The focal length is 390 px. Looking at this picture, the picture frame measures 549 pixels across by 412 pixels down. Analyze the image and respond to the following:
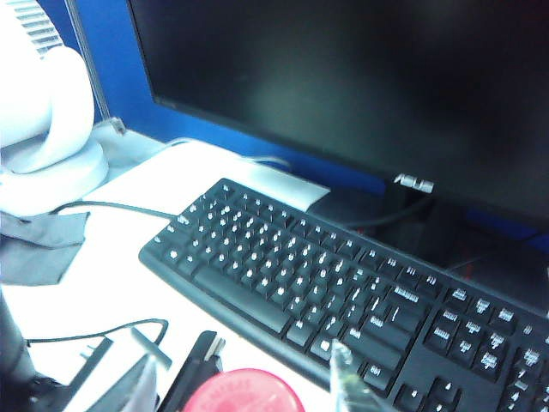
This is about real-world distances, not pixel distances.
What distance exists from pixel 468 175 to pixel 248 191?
10.46 inches

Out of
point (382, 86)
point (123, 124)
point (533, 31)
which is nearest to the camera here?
point (533, 31)

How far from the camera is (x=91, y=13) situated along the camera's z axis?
667 mm

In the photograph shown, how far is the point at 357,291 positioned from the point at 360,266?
0.095ft

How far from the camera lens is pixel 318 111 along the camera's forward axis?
1.075 ft

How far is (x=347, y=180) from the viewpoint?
0.53 meters

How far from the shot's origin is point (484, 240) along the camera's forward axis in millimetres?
436

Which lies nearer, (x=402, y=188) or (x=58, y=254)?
(x=402, y=188)

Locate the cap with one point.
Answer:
(250, 390)

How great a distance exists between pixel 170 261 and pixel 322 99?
23.2 cm

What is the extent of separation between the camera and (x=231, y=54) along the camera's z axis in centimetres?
34.8

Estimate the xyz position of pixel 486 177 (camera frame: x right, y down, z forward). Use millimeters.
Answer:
(146, -19, 276)

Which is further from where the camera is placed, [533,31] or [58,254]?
[58,254]

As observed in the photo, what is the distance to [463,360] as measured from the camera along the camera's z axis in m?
0.31

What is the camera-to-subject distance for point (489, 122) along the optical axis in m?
0.25

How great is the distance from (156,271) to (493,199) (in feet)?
1.06

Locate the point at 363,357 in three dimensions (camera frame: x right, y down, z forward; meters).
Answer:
(0.069, 0.126, 0.323)

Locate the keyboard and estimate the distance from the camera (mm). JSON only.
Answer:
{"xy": [360, 300], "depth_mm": 360}

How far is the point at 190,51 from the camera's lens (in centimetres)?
37.5
